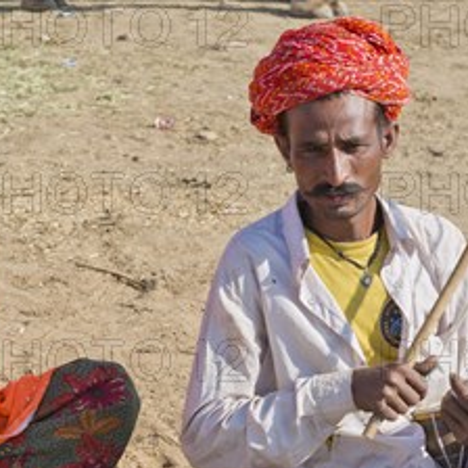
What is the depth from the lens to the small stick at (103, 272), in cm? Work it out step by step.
Opposite edges: (74, 262), (138, 283)
Actual span across the line of sight: about 26.0 cm
Span in the image = sqrt((138 - 74)^2 + (283 - 262)^2) = 67 px
Focal length: about 1760 px
Depth = focal length * actual span / span in the image = 1760 * 26.0 / 67 = 683.0 cm
